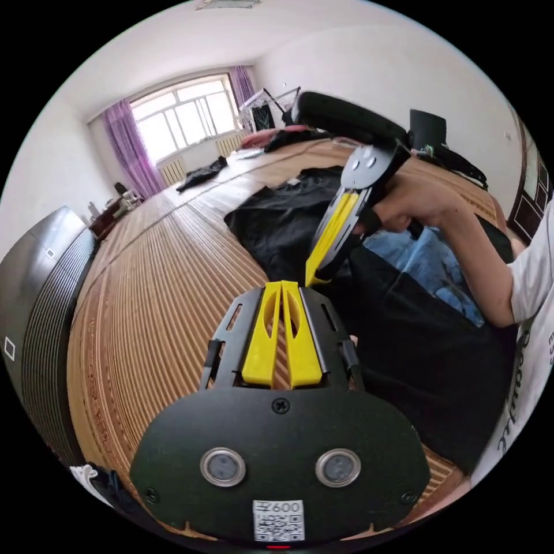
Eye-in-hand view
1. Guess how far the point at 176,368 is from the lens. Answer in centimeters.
Looks like 20.5 centimeters.
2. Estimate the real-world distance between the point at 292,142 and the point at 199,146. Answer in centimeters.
400.7 centimeters or so.
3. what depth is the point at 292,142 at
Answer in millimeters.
Maybe 1022 millimeters.
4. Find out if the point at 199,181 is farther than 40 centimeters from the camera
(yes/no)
yes
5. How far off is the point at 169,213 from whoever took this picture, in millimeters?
Its depth is about 638 millimeters.
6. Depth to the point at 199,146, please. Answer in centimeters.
About 312.7 centimeters.
